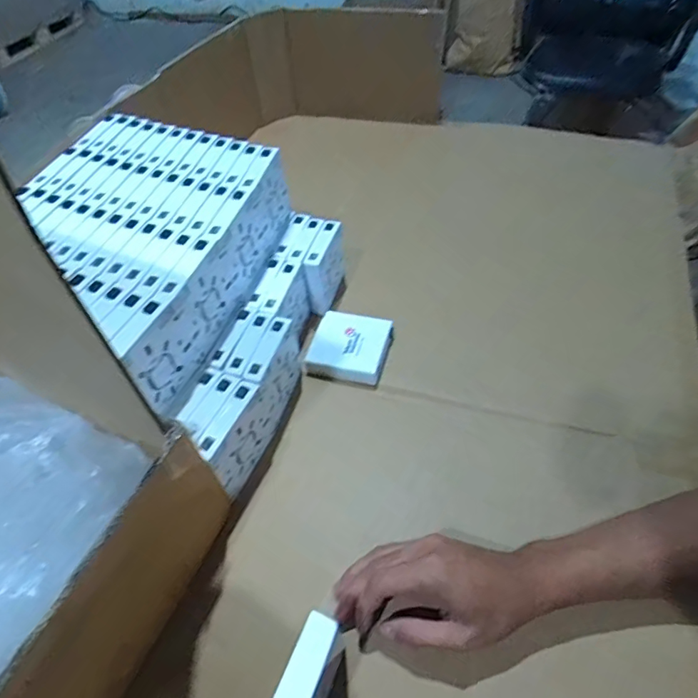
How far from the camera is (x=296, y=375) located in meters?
0.557

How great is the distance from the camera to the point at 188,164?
21.98 inches

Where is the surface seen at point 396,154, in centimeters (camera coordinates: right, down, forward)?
(9.1, -37.1, 93.0)

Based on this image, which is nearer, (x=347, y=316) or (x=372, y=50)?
(x=347, y=316)

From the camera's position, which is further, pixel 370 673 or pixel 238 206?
pixel 238 206

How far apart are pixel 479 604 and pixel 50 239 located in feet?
1.636

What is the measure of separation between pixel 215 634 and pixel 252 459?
15.3 cm

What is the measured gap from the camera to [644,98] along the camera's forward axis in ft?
6.459

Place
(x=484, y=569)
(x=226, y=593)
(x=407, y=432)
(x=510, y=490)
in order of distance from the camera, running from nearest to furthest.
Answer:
(x=484, y=569), (x=226, y=593), (x=510, y=490), (x=407, y=432)

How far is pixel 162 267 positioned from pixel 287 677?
339mm

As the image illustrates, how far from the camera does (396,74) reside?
2.793ft

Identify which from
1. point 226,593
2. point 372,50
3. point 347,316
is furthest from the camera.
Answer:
point 372,50

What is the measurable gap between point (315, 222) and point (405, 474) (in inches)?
12.90

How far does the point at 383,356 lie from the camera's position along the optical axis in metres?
0.571

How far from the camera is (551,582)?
368 mm

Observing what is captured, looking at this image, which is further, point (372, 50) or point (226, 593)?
point (372, 50)

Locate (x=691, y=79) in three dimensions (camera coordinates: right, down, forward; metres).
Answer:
(1.544, -1.213, 2.193)

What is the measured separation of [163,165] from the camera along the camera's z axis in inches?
22.02

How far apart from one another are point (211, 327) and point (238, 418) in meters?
0.105

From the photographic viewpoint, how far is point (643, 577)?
0.361 metres

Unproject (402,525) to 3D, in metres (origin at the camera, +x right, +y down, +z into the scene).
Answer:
(0.050, 0.164, 0.453)

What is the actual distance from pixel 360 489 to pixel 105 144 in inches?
20.27

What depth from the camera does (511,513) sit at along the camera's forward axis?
456 millimetres
